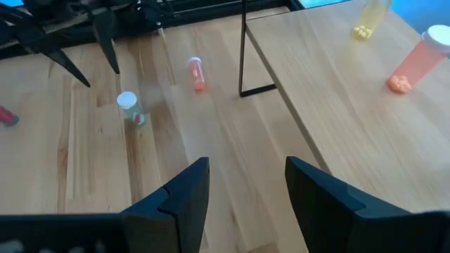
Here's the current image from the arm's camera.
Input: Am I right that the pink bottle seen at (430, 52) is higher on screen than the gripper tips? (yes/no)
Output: yes
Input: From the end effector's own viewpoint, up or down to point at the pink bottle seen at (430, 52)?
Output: up
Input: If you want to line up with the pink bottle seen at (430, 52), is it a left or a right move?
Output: right
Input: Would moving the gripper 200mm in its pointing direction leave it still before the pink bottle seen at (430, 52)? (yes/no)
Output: no
